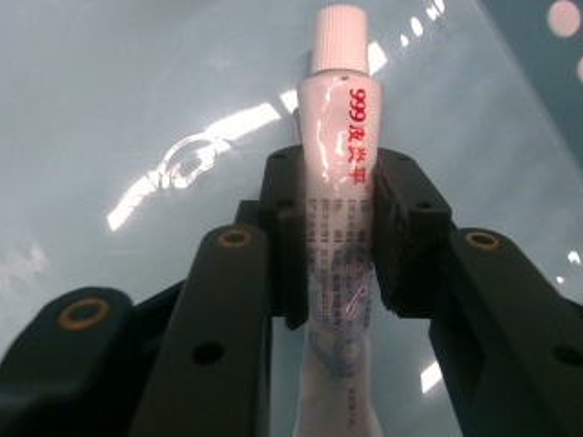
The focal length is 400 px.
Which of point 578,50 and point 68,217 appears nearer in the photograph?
point 578,50

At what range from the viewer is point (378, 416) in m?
0.114

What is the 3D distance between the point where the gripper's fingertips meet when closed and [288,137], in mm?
21

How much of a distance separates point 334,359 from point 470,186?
0.204 ft

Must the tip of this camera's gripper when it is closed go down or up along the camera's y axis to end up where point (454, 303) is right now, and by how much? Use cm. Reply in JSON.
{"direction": "down", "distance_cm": 2.1}

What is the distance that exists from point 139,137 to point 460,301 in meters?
0.092

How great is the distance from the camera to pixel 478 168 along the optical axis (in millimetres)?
112

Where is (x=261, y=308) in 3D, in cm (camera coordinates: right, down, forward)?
(-0.5, 1.4, 6.1)

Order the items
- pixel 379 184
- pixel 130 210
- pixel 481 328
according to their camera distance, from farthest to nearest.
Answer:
pixel 130 210 > pixel 379 184 > pixel 481 328

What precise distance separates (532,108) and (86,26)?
12.8 cm

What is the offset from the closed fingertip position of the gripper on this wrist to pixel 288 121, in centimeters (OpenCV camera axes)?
(-1.0, -2.3, 0.4)

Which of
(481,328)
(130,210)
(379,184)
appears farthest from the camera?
(130,210)

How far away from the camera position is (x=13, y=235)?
0.375ft

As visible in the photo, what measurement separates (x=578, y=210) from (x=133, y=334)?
12.2cm

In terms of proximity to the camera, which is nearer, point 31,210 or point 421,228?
point 421,228

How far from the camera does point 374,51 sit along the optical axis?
0.364ft

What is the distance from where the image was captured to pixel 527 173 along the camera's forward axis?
0.367 ft

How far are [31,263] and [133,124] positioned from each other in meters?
0.049

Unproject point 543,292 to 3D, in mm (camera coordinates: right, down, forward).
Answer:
(41, 12, 62)

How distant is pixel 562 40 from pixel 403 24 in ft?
0.133

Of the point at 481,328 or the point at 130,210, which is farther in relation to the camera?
the point at 130,210

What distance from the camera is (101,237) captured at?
0.366 feet

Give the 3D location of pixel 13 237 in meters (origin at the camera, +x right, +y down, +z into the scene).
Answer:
(-0.078, 0.005, 0.114)

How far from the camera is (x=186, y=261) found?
112 millimetres

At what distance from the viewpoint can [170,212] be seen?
11.1cm

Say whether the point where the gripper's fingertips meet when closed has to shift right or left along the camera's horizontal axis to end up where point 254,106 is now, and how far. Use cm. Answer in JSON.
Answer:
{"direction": "left", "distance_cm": 2.0}

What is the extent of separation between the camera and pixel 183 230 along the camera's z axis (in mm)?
112
